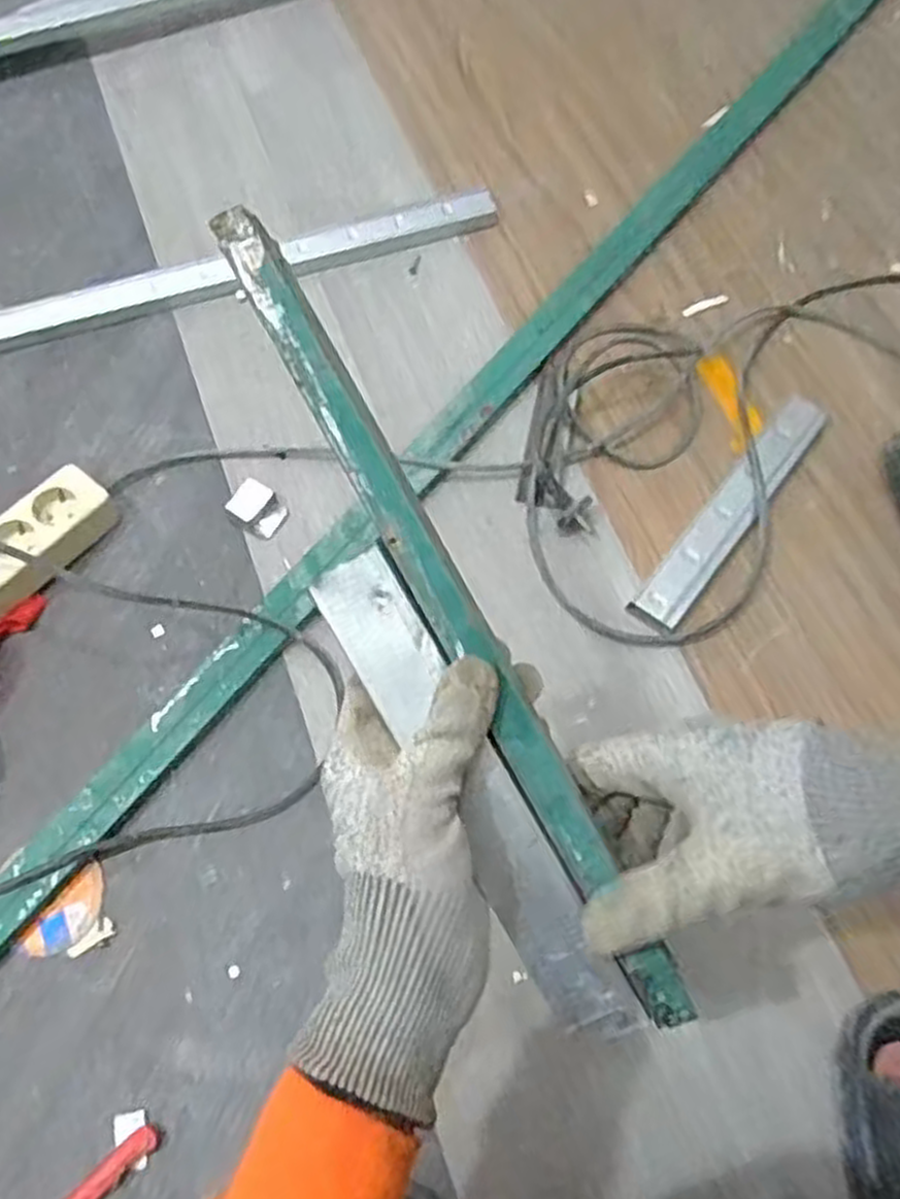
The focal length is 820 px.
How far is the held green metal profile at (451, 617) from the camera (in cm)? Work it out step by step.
Edge pixels: (231, 209), (676, 1024)
Physical size ≈ 40.3 cm
Apparent size = √((676 − 231)² + (1024 − 209)²) = 929 px
Distance from the camera = focal length × physical size ÷ apparent size = 820 × 40.3 ÷ 929 = 35.6 cm
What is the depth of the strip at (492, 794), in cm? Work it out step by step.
Edge pixels: (341, 563), (611, 1034)
Physical size ≈ 23.5 cm
Apparent size = √((611 − 341)² + (1034 − 563)²) = 543 px
Distance from the camera = focal length × physical size ÷ apparent size = 820 × 23.5 ÷ 543 = 35.5 cm
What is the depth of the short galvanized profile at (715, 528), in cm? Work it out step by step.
Edge pixels: (813, 403), (649, 622)
Physical size ≈ 23.2 cm
Apparent size = √((813 − 649)² + (622 − 403)²) = 274 px
Distance from the camera = focal length × physical size ÷ apparent size = 820 × 23.2 ÷ 274 = 69.4 cm
